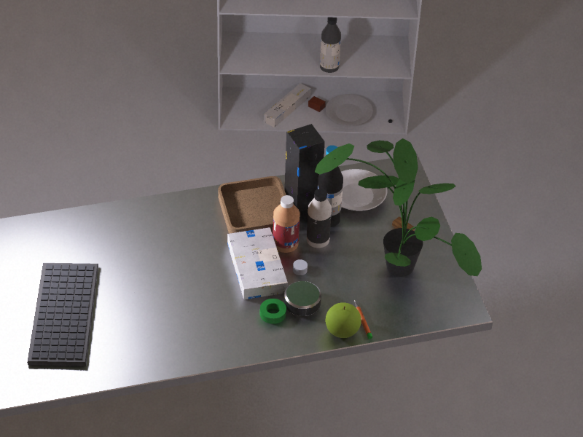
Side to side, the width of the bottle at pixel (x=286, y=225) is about 0.2 ft.
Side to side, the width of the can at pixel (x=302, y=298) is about 0.3 ft.
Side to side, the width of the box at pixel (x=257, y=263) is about 0.4 ft.
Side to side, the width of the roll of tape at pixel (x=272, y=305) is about 0.2 ft.
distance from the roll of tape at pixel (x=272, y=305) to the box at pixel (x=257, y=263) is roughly 0.4 ft
